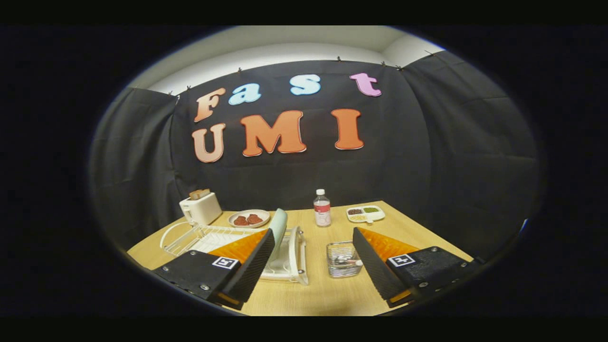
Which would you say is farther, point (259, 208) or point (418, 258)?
point (259, 208)

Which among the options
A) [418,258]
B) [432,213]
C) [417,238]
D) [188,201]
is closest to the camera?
[418,258]

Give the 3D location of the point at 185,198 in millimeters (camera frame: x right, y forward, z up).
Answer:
(-805, 785, -162)

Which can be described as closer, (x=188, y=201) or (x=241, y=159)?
(x=188, y=201)

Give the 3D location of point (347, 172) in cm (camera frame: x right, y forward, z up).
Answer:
(20.2, 76.3, 3.0)

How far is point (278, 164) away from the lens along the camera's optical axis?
0.757m

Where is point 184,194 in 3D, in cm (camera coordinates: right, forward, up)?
(-80.1, 78.1, -12.5)

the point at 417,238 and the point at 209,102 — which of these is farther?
the point at 209,102

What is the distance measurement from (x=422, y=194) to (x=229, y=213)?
113.3 centimetres

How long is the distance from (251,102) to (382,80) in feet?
2.563

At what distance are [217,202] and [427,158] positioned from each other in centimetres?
122.7

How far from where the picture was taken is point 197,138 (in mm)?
735

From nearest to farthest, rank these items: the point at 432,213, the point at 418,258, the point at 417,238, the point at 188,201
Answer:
1. the point at 418,258
2. the point at 417,238
3. the point at 188,201
4. the point at 432,213

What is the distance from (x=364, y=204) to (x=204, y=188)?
0.921 m

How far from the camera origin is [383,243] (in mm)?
96

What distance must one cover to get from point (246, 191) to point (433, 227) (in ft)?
3.889

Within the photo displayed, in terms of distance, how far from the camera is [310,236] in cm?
51.3

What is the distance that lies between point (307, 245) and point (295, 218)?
0.227 metres

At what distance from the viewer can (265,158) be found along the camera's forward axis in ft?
2.469

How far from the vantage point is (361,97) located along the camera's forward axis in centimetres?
70.1

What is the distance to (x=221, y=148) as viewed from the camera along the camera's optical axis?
74.6 cm

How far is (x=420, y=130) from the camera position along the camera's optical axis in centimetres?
69.5

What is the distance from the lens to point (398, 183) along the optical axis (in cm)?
76.0
